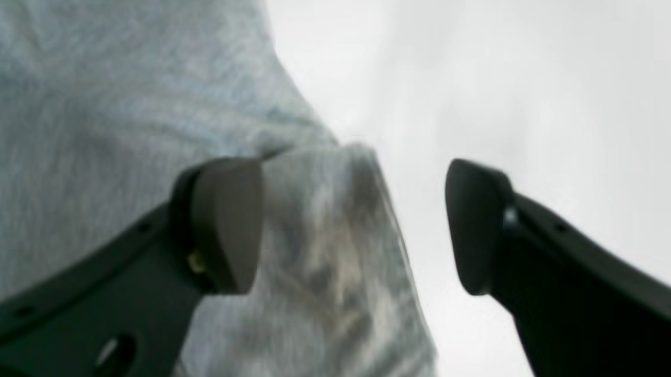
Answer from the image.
The point at x=205, y=267 is at a depth of 0.08 m.
Looking through the camera, the point at x=365, y=104 is about 0.20 m away.
The point at x=572, y=117 lies at roughly 0.20 m from the camera.
